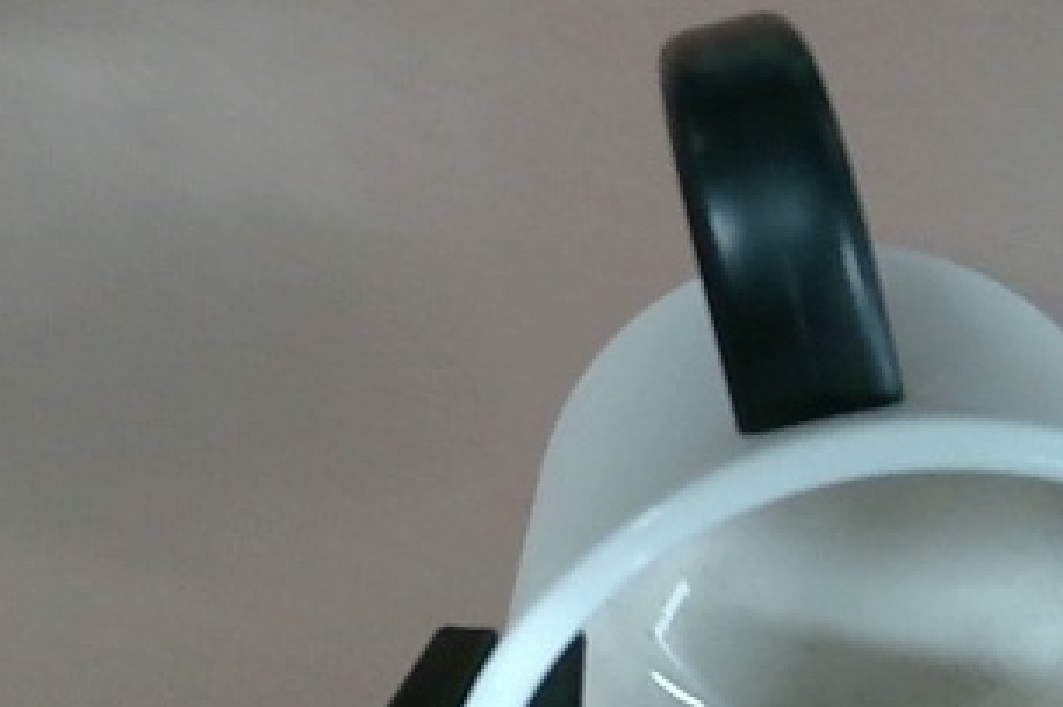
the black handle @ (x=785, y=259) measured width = 14 mm
